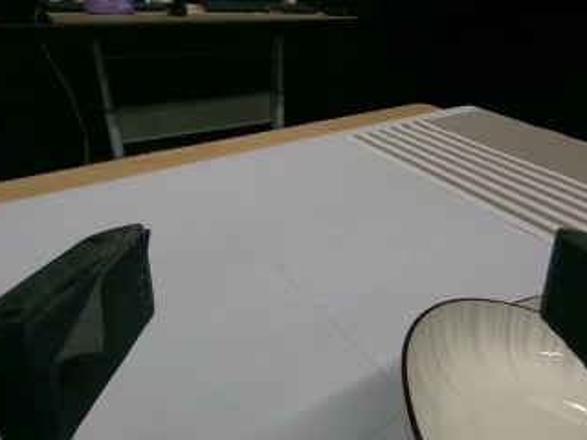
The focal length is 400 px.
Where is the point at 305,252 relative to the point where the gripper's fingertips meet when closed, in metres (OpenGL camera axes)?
(-0.004, -0.018, -0.208)

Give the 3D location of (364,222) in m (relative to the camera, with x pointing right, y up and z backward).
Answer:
(0.064, -0.003, -0.360)

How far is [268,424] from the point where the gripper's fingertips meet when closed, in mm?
130

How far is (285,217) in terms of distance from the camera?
1.200 feet

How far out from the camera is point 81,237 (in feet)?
1.08

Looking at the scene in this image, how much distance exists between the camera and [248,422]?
0.20 m

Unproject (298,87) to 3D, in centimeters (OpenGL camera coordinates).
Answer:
(2.2, 59.9, -179.5)

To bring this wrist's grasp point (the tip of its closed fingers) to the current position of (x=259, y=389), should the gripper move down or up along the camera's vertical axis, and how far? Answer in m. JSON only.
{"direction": "down", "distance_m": 0.084}

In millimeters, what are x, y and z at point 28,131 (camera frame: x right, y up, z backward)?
(-966, 325, -1476)

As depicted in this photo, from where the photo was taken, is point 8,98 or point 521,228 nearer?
point 521,228

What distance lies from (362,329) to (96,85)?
163.8 cm

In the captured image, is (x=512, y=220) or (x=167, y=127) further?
(x=167, y=127)

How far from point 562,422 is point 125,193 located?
38.2 centimetres

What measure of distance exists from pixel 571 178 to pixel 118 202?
1.607ft

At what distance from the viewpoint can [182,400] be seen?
20.9 cm

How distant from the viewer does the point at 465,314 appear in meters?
0.19

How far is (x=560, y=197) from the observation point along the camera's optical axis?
1.328ft

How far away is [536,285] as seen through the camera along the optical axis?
0.29 meters

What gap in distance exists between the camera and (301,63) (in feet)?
5.75

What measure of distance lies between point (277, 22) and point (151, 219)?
1.09 m

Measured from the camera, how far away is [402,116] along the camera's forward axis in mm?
649

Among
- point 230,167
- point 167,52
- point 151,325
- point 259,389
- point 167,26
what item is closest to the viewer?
point 259,389

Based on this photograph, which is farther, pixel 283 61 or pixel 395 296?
pixel 283 61

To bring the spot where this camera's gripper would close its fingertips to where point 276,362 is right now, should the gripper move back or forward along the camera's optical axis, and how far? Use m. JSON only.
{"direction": "forward", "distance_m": 0.118}

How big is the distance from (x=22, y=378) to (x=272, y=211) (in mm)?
321

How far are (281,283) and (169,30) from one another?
1097 mm

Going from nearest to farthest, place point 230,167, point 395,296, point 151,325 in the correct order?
point 151,325
point 395,296
point 230,167
